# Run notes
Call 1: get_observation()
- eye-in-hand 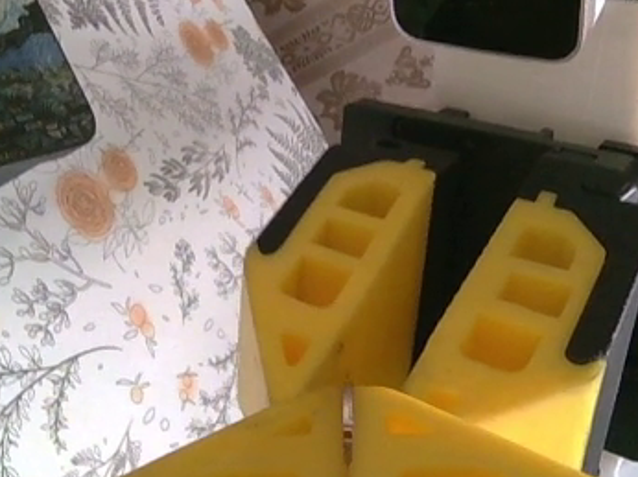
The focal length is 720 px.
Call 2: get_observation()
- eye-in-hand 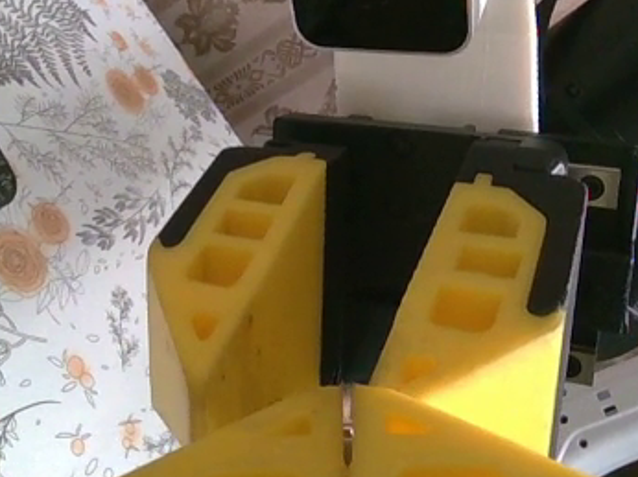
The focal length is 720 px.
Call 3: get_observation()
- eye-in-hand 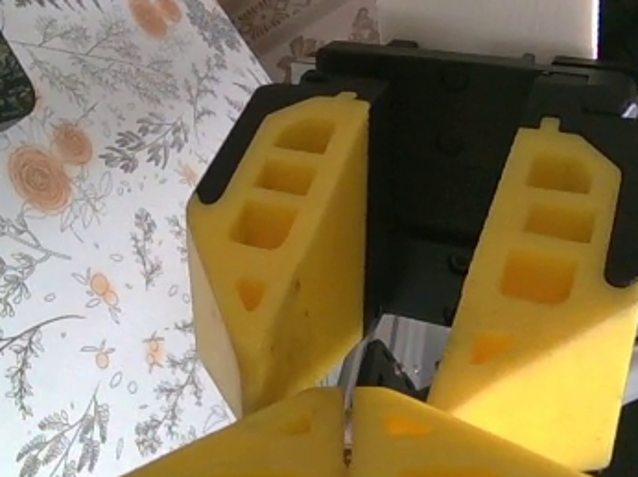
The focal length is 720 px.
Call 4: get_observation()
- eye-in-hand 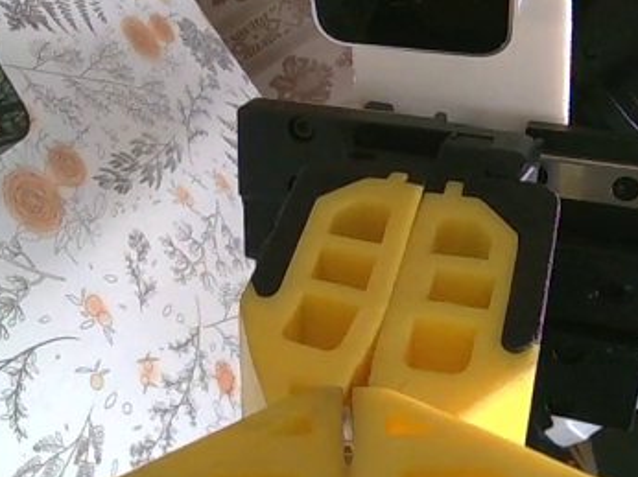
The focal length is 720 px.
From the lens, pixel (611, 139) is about 159 millimetres away.
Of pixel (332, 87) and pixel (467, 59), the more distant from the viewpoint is pixel (332, 87).
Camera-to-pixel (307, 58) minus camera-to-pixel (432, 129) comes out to 586 millimetres.
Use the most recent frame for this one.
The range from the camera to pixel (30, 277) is 368 millimetres.
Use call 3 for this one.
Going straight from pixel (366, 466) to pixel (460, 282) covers 105 millimetres.
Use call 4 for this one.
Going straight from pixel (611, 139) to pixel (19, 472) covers 281 millimetres.
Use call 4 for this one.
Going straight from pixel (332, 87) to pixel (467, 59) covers 604 millimetres.
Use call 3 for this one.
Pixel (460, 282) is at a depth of 173 millimetres.
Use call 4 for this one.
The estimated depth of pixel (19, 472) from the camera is 321 millimetres.
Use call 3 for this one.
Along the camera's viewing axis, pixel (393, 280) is 180 millimetres out.
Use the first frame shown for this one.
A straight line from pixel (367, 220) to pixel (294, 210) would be 15 millimetres long.
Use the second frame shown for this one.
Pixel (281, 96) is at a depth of 749 millimetres.
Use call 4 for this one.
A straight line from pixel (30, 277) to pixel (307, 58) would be 447 millimetres long.
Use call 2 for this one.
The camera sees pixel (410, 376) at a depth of 104 millimetres.
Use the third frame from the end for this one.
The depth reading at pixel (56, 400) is 373 millimetres.
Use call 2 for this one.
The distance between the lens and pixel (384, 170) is 167 millimetres.
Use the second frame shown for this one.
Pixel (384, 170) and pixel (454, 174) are 16 millimetres apart.
